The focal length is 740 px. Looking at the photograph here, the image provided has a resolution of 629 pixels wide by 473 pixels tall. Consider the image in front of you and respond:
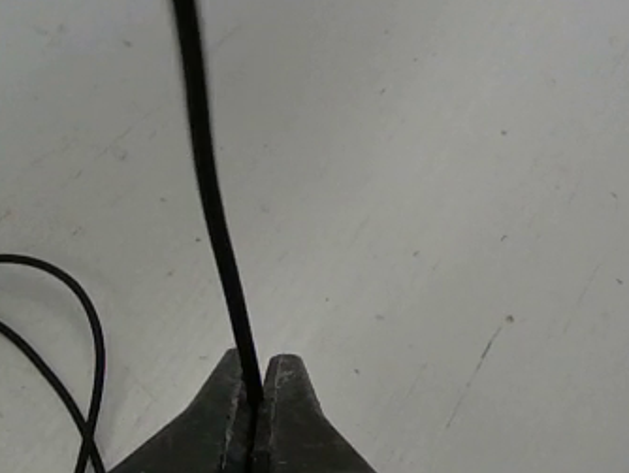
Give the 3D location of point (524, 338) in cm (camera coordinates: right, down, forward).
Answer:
(6.4, 3.1, 22.6)

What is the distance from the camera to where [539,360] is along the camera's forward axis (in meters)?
0.223

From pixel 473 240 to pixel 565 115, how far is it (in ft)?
0.229

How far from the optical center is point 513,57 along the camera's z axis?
0.287 m

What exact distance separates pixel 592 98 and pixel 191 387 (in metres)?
0.185

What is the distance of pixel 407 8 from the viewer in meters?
0.292

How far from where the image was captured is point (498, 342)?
22.4 centimetres

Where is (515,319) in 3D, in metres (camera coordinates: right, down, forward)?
(0.062, 0.026, 0.229)

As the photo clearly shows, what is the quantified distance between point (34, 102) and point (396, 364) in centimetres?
14.4

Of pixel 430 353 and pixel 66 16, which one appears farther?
pixel 66 16

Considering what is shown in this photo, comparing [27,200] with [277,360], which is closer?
[277,360]

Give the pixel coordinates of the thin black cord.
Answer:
(198,114)

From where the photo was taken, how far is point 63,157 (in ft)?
0.765

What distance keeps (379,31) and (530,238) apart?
0.321ft

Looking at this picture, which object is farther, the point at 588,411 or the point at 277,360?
the point at 588,411

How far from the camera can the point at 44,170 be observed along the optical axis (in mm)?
230

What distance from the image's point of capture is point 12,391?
19.3 centimetres

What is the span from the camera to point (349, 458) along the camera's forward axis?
9.0 cm
